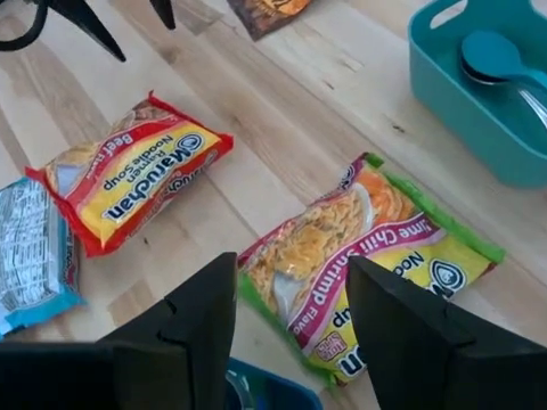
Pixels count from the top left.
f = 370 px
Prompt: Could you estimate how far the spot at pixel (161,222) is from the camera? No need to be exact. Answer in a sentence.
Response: The spot at pixel (161,222) is at a depth of 13 inches.

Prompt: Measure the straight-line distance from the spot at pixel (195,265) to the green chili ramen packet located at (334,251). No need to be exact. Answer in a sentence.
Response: A string stretched from the spot at pixel (195,265) to the green chili ramen packet located at (334,251) would measure 5 inches.

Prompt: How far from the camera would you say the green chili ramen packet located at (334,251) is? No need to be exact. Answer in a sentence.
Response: The picture puts the green chili ramen packet located at (334,251) at a depth of 10 inches.

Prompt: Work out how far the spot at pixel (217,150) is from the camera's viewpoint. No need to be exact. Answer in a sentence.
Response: In this image, the depth of the spot at pixel (217,150) is roughly 12 inches.

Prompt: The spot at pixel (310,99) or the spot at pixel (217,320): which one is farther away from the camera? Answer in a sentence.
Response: Comparing the spot at pixel (217,320) and the spot at pixel (310,99), the more distant object is the spot at pixel (310,99).

